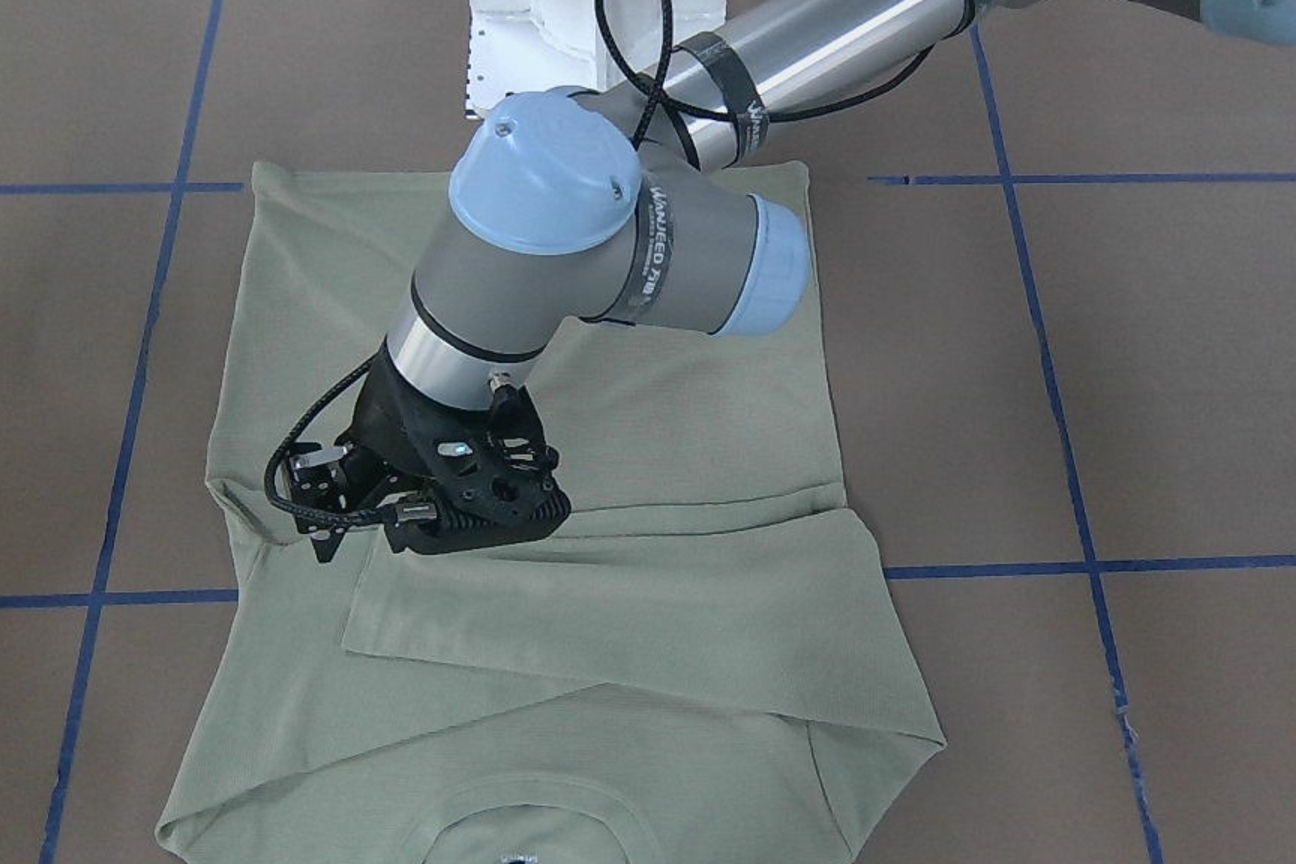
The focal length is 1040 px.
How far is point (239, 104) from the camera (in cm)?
101.9
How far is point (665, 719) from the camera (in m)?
0.786
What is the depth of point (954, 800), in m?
0.778
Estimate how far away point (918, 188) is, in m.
1.014
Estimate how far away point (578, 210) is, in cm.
44.4
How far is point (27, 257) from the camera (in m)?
0.936
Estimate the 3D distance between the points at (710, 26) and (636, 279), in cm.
68.1
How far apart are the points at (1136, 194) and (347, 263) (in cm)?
76.2
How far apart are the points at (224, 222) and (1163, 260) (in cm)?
88.9
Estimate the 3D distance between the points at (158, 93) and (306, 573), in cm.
53.9
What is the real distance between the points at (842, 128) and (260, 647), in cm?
72.3
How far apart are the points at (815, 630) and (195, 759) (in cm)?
46.8
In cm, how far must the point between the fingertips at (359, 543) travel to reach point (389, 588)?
15.2
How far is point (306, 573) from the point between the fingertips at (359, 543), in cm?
17.2
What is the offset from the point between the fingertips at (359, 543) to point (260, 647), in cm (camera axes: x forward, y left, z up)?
11.8, 11.2, -9.0
